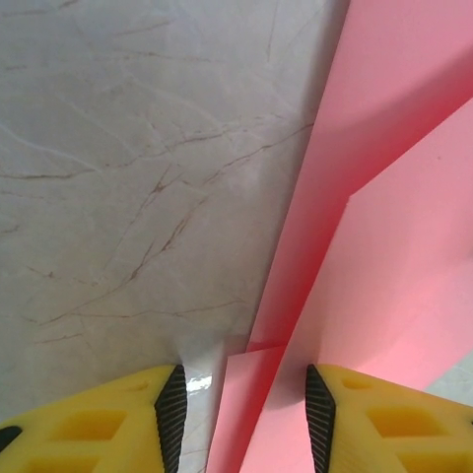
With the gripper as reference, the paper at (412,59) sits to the right.
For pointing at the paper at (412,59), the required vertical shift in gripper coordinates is up.
